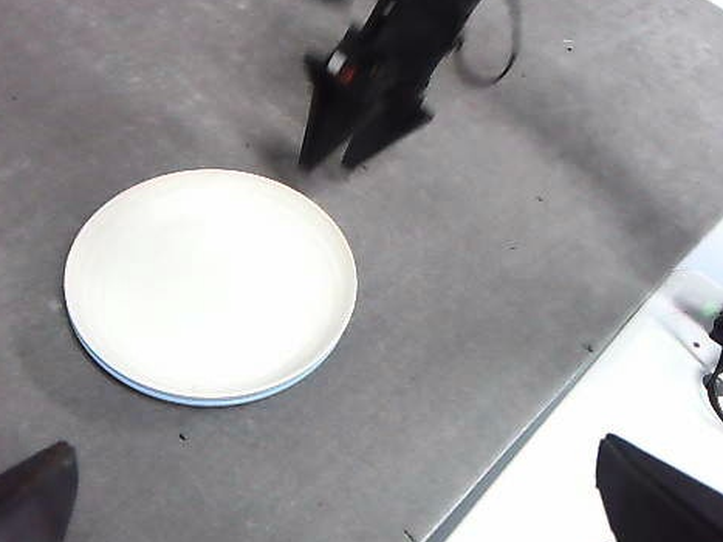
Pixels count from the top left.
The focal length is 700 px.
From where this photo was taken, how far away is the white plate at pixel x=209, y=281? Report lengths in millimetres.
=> 514 millimetres
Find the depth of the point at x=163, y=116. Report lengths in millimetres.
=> 629 millimetres
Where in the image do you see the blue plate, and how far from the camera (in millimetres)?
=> x=191, y=392, 459 millimetres
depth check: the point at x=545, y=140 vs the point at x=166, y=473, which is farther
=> the point at x=545, y=140
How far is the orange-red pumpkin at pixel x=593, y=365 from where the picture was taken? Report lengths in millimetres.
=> not found
